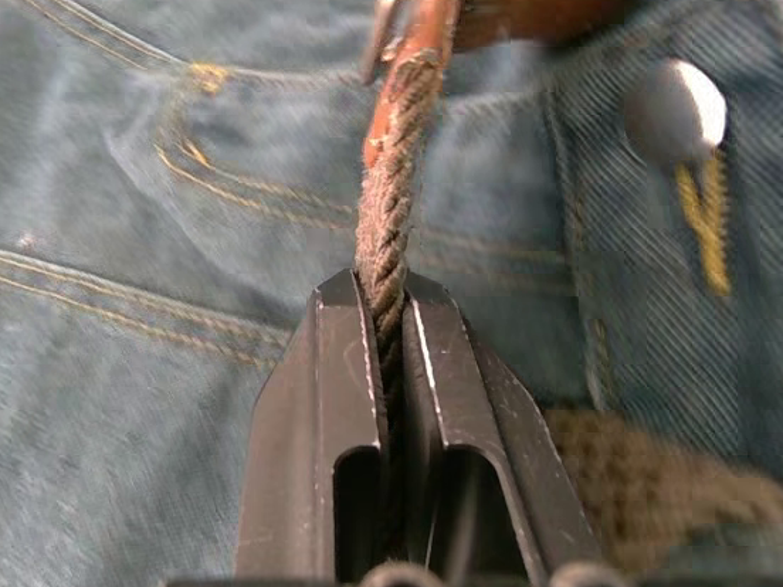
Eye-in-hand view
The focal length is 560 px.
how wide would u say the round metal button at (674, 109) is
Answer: 19 millimetres.
